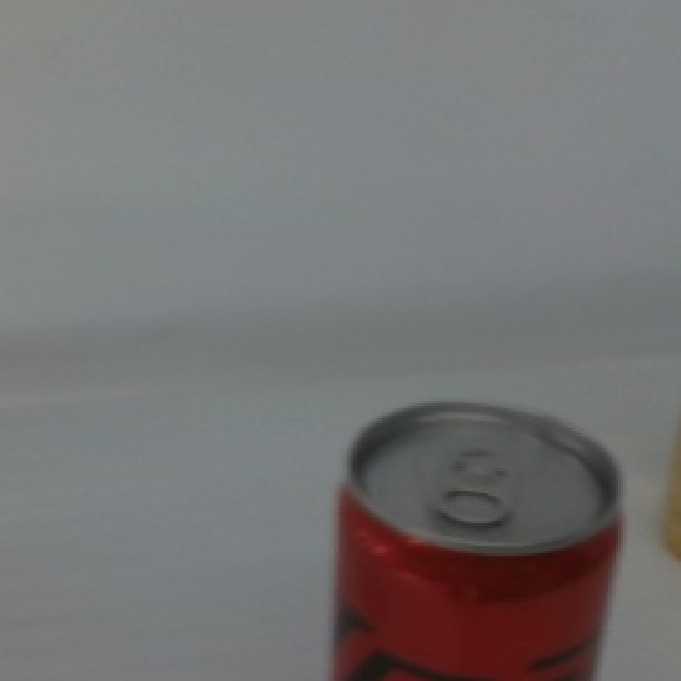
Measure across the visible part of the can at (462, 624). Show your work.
Real size ~ 5.2 cm
Edge pixels: (333, 620), (601, 629)
Size in the image = sqrt((601 - 333)**2 + (629 - 620)**2) = 268 px
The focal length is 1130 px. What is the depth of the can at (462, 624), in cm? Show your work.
Depth = focal length * real size / size in the image = 1130 * 5.2 / 268 = 21.9 cm
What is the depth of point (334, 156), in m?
0.550
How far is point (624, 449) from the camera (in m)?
0.509
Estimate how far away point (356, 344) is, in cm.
60.4
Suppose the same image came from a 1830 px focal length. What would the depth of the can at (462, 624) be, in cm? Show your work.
Depth = focal length * real size / size in the image = 1830 * 5.2 / 268 = 35.5 cm
